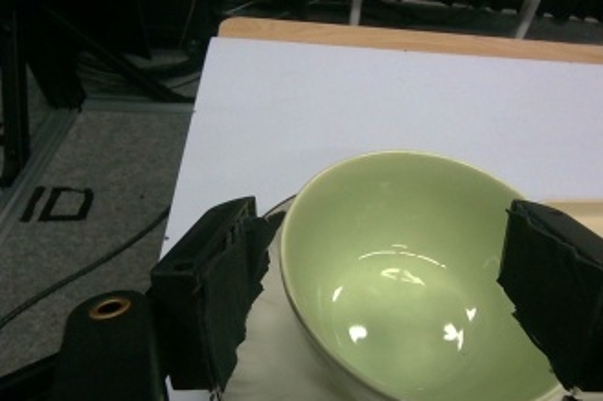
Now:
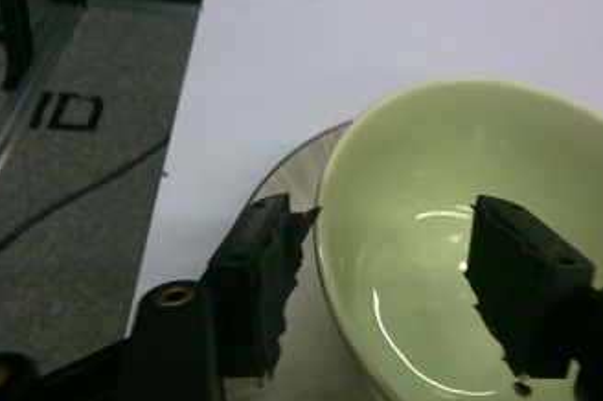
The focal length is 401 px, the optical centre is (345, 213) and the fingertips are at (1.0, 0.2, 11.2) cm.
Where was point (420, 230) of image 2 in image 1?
[372, 268]
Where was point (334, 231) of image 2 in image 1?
[299, 263]
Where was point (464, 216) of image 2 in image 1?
[405, 253]
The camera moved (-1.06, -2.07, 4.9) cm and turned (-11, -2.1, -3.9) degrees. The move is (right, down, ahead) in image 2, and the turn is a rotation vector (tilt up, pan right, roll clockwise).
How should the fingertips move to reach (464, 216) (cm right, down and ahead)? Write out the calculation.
Same point in image 1: (405, 253)
Lens distortion: small
Without the rotation = (405, 253) rotated by (11, 2.1, 3.9) degrees = (420, 180)
Parallax in x = 420 - 464 = -44 px
Pixels from centre = 420 - 345 = 75 px
Depth = (focal length · move right - pixels from centre · move ahead) / parallax = (401 · (-1.06) - 75 · 4.9) / (-44) = (-425.06 - 367.5) / (-44) = -792.56 / (-44) = 18.0 cm
Right of the camera = (x - centre x) · depth / focal length = (464 - 345) · 18.0 / 401 = 5.3 cm
Down from the camera = (y - centre y) · depth / focal length = (216 - 213) · 18.0 / 401 = 0.1 cm
From the fingertips = (right, down, depth) - fingertips = (5.3, 0.1, 18.0) - (1.0, 0.2, 11.2) = (4.3, -0.1, 6.8) cm
Between the fingers? no
